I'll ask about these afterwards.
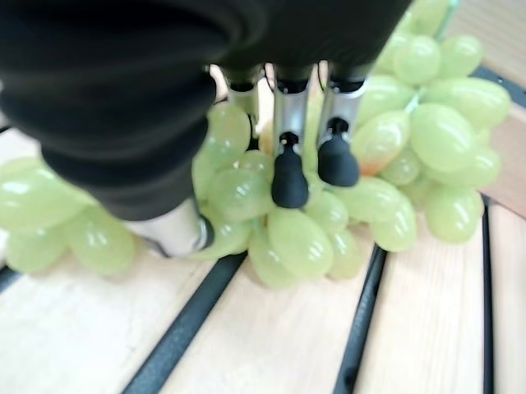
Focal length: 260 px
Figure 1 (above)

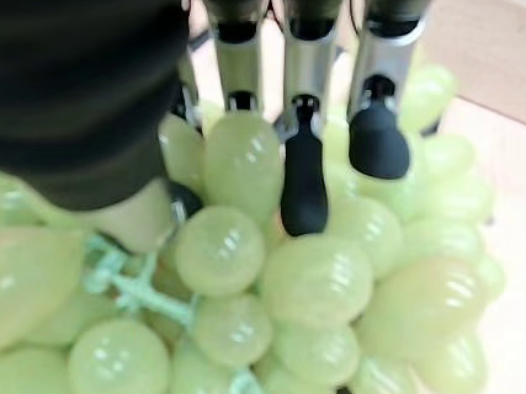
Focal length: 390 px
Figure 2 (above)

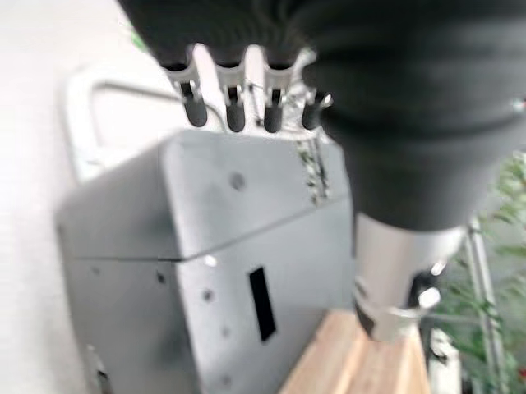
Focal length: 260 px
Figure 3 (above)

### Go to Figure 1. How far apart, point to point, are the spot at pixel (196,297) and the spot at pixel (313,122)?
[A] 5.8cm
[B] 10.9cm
B

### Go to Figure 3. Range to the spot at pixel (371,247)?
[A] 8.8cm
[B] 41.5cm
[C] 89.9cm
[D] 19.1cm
A

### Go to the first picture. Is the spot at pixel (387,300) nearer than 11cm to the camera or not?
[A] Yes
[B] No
B

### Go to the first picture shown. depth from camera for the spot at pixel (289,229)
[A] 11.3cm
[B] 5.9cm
A

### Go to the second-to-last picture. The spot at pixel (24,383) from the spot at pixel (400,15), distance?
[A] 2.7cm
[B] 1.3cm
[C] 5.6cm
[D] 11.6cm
D

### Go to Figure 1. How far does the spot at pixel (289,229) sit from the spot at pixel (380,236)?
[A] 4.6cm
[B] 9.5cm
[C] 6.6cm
C

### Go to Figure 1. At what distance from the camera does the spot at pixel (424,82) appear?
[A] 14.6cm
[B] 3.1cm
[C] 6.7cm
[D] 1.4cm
A

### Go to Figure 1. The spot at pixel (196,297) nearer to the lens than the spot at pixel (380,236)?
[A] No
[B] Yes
B

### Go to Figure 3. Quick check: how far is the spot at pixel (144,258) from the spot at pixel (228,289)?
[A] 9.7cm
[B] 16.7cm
A

